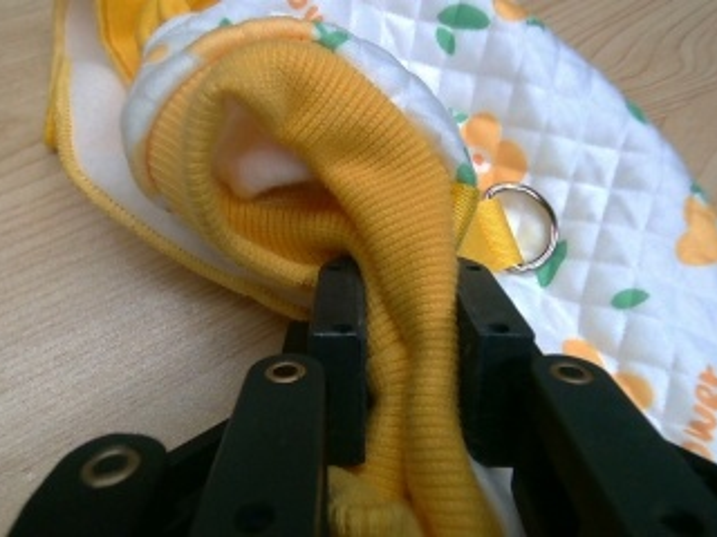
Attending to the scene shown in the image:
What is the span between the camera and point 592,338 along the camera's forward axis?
0.122m

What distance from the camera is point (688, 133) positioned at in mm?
186

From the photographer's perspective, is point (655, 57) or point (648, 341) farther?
point (655, 57)

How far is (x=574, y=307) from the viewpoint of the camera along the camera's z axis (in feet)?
0.413

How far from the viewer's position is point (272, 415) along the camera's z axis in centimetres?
6.2

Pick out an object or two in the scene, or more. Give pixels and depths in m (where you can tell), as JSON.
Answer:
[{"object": "quilted white fabric garment", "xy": [594, 191], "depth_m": 0.128}, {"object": "ribbed knit cuff", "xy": [370, 211], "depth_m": 0.086}, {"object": "shiny silver metal ring", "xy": [523, 227]}]

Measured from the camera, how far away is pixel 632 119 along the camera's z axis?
0.129m

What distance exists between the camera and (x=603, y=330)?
4.74 inches

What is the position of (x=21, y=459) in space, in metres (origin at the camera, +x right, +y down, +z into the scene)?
(-0.070, 0.040, 0.099)

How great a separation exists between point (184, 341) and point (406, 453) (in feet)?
0.206

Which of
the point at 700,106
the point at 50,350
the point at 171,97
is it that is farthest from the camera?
the point at 700,106

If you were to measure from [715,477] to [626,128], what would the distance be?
0.314 ft

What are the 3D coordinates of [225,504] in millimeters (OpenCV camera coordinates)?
(-13, 24, 49)

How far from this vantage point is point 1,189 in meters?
0.123

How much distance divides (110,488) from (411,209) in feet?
0.198

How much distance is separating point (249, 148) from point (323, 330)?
0.119 ft

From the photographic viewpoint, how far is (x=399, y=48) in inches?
5.00

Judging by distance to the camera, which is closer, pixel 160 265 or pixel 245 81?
pixel 245 81
